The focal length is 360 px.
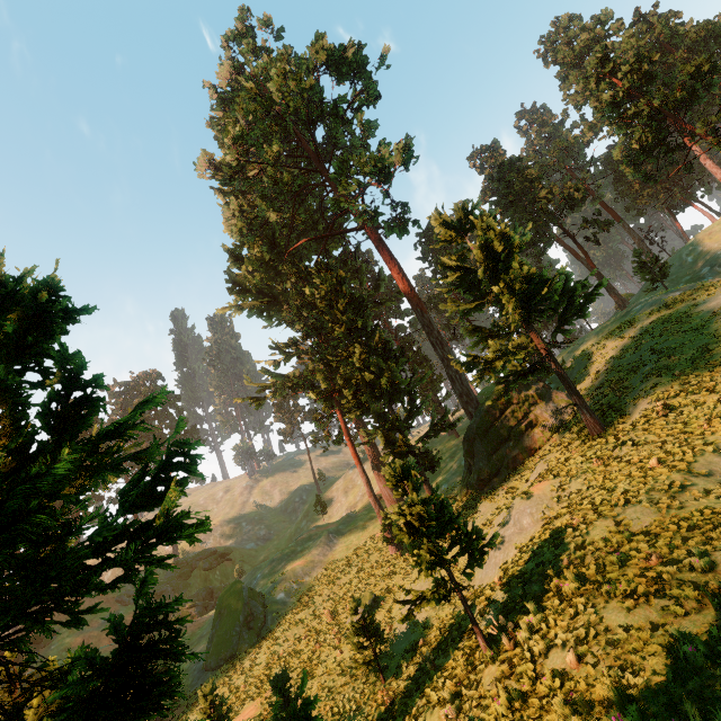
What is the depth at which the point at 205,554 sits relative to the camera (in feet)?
179

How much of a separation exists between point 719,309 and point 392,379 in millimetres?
20801

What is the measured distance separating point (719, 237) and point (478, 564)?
50401 millimetres

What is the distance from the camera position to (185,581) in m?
51.3

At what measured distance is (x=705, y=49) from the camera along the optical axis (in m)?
47.7

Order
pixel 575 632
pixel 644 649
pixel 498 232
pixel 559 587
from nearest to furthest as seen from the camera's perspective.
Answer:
pixel 644 649
pixel 575 632
pixel 559 587
pixel 498 232

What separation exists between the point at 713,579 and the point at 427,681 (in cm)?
985

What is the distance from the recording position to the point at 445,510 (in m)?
12.2

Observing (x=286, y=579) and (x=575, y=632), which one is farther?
(x=286, y=579)

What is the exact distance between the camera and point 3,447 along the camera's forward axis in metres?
3.05

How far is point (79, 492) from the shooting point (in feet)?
13.7

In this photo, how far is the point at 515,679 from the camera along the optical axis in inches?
355

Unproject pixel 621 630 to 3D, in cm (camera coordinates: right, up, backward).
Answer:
(557, -577, -770)

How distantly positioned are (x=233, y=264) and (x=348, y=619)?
4037cm

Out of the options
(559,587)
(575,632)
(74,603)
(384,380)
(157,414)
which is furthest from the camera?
(157,414)

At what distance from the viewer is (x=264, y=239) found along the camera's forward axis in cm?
4188

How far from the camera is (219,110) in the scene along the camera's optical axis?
140 ft

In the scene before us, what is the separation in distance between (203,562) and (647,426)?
194ft

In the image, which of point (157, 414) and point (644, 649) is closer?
point (644, 649)

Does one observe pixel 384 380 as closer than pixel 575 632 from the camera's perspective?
No

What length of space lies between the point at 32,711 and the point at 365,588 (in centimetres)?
2468

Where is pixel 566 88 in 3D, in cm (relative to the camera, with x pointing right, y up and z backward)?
(3438, 4549, -6028)

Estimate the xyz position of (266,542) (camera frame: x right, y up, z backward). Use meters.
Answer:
(-16.20, -31.34, -62.09)
